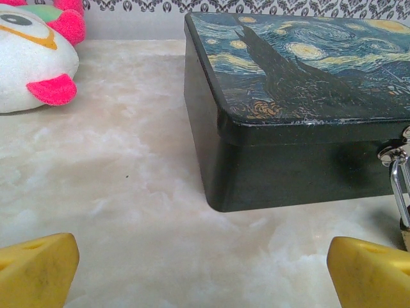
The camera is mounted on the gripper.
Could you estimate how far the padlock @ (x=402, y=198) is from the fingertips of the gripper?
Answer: roughly 15.3 cm
